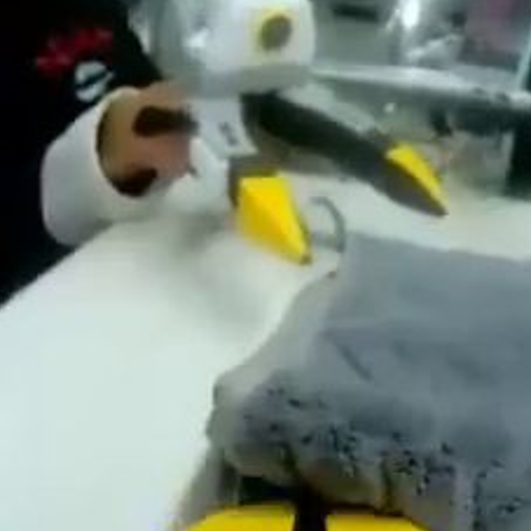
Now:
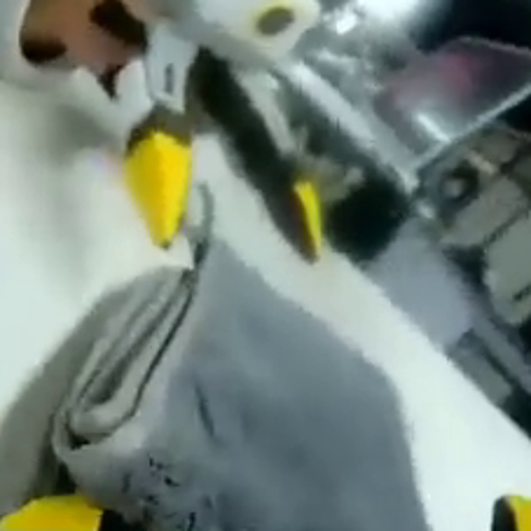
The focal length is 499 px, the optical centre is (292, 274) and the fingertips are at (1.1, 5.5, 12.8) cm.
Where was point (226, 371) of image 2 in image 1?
[376, 324]
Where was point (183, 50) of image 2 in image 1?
[227, 106]
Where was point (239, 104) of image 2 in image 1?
[307, 123]
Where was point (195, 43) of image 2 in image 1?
[233, 95]
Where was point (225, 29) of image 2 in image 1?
[243, 67]
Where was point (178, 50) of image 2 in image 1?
[222, 109]
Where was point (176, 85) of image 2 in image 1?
[238, 135]
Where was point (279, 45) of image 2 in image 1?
[299, 50]
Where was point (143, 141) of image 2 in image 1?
[238, 194]
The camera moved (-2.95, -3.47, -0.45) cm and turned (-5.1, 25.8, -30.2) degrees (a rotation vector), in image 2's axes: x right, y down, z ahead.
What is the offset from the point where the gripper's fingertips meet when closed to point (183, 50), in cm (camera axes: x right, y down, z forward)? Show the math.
Same point in image 1: (227, 106)
Lens distortion: too large to triangulate
Estimated depth ≈ 24.6 cm
Right of the camera ≈ -5.9 cm
Down from the camera ≈ -12.2 cm
Offset = (right, down, depth) - fingertips = (-5.9, -12.2, 24.6) - (1.1, 5.5, 12.8) = (-7.0, -17.7, 11.8) cm
Between the fingers? no
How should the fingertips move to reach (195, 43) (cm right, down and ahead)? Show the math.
Same point in image 1: (233, 95)
Lens distortion: too large to triangulate
Estimated depth ≈ 25.3 cm
Right of the camera ≈ -5.4 cm
Down from the camera ≈ -12.9 cm
Offset = (right, down, depth) - fingertips = (-5.4, -12.9, 25.3) - (1.1, 5.5, 12.8) = (-6.5, -18.4, 12.5) cm
Between the fingers? no
